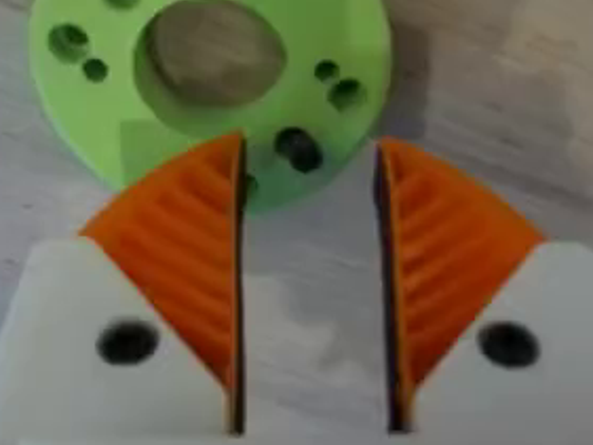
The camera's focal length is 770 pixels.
Which one is farther, camera-wise: the disc @ (x=212, y=47) or point (x=347, y=323)? Point (x=347, y=323).
Which one is farther, camera-wise: point (x=524, y=150) or point (x=560, y=439)? Point (x=524, y=150).
Which one is farther, camera-wise: point (x=127, y=68) or point (x=539, y=224)? Point (x=539, y=224).
What's the distance from my viewpoint to point (x=374, y=60)? Round it. 19 cm.
Any idea how far point (x=127, y=68) is from the disc @ (x=212, y=47)? Round it. 3 cm.
How far off is point (x=15, y=15) from whoever took this picture? Round it. 20 cm.
